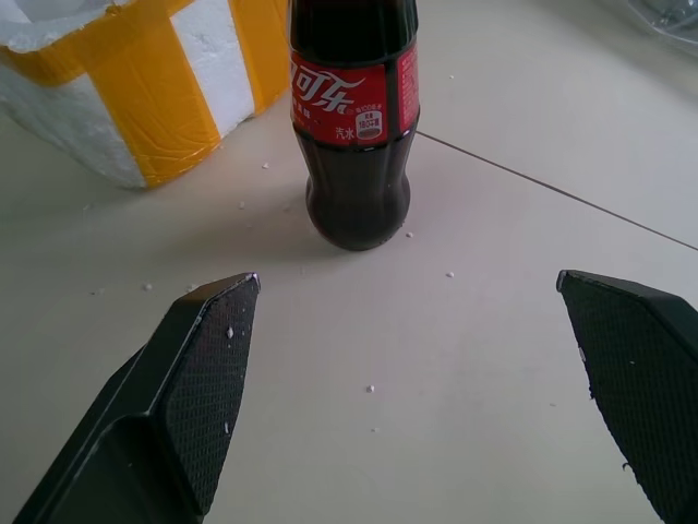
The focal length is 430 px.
Need depth of the surface at (168, 319) from the camera. Measure in inches. Reply in plain English. Answer: Roughly 2.9 inches.
Give me the range from the camera to the surface at (189, 164). Measure in inches. Reply in plain English. Answer: It's about 10.5 inches away.
How much farther from the viewer is the surface at (61, 115) than the surface at (622, 319)? Measure in inches. Reply in plain English. Answer: By about 4.6 inches.
I want to know how far the surface at (628, 74) is from the camera. Measure in inches. Reply in plain English. Answer: Depth: 12.6 inches.
Next: the surface at (213, 288) or the surface at (407, 214), which is closer to the camera? Reply in plain English. Answer: The surface at (213, 288), by the look of it.
